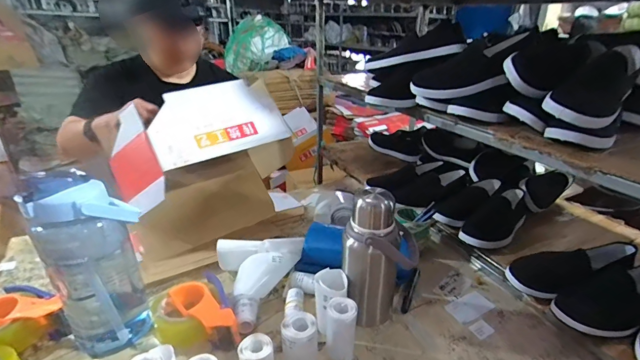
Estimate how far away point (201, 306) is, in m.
0.54
